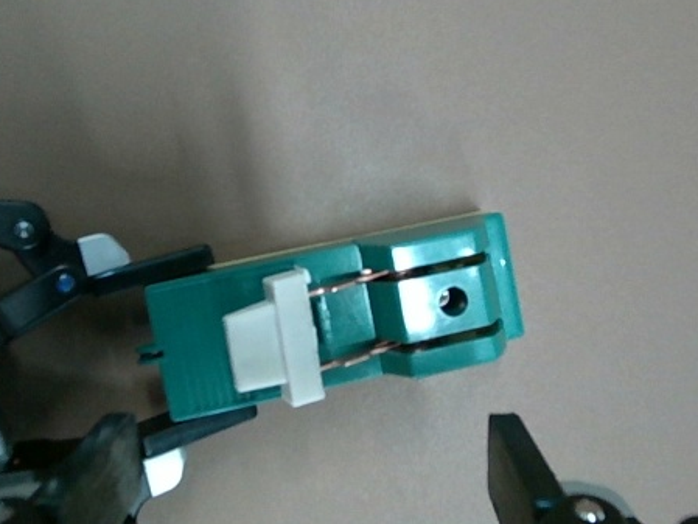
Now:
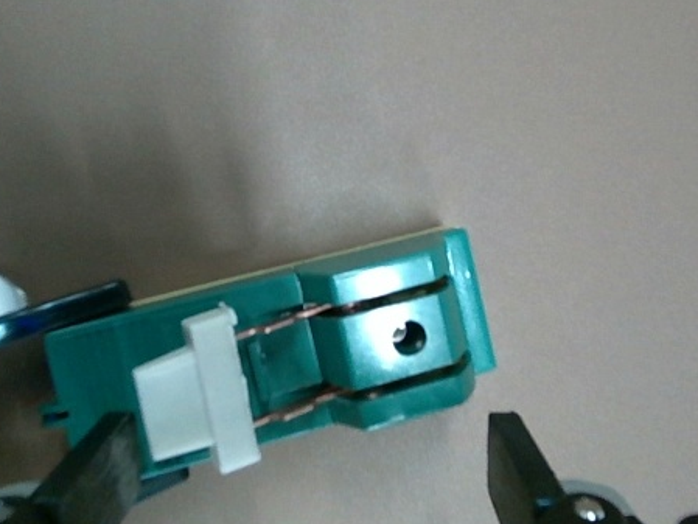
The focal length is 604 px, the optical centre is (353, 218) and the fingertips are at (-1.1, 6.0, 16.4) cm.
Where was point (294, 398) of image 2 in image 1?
[352, 349]
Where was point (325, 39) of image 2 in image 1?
[383, 43]
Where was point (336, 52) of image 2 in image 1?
[392, 54]
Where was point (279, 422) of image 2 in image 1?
[340, 368]
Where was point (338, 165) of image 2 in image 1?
[390, 154]
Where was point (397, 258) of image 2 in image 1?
[444, 235]
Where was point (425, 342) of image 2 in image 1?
[466, 305]
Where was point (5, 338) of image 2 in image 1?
[112, 288]
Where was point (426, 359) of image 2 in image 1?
[466, 320]
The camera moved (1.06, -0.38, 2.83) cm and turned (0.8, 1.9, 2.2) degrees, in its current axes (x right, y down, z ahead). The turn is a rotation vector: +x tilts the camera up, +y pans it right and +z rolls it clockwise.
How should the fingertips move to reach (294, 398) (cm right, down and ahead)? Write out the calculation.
Same point in image 1: (352, 349)
Lens distortion: small
Corrected for the turn = (352, 349) rotated by (-0.8, -1.9, -2.2) degrees = (337, 358)
Shift in x = 337 - 294 = 43 px
Pixels from centre = 337 - 353 = -16 px
Depth = (focal length × move right - pixels from centre × move ahead) / shift = (604 × 1.06 - (-16) × 2.83) / 43 = (640.24 - (-45.28)) / 43 = 685.52 / 43 = 15.9 cm
Right of the camera = (x - centre x) × depth / focal length = (294 - 353) × 15.9 / 604 = -1.6 cm
Down from the camera = (y - centre y) × depth / focal length = (398 - 218) × 15.9 / 604 = 4.7 cm
Offset = (right, down, depth) - fingertips = (-1.6, 4.7, 15.9) - (-1.1, 6.0, 16.4) = (-0.5, -1.3, -0.5) cm
Would the fingertips close on that exact spot? maybe
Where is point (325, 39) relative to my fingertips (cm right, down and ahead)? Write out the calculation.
Same point in image 1: (383, 43)
Lens distortion: small
Corrected for the turn = (383, 43) rotated by (-0.8, -1.9, -2.2) degrees = (356, 52)
Shift in x = 356 - 325 = 31 px
Pixels from centre = 356 - 353 = 3 px
Depth = (focal length × move right - pixels from centre × move ahead) / shift = (604 × 1.06 - 3 × 2.83) / 31 = (640.24 - 8.49) / 31 = 631.75 / 31 = 20.4 cm
Right of the camera = (x - centre x) × depth / focal length = (325 - 353) × 20.4 / 604 = -0.9 cm
Down from the camera = (y - centre y) × depth / focal length = (39 - 218) × 20.4 / 604 = -6.0 cm
Offset = (right, down, depth) - fingertips = (-0.9, -6.0, 20.4) - (-1.1, 6.0, 16.4) = (0.2, -12.0, 4.0) cm
Would the fingertips close on that exact spot? no
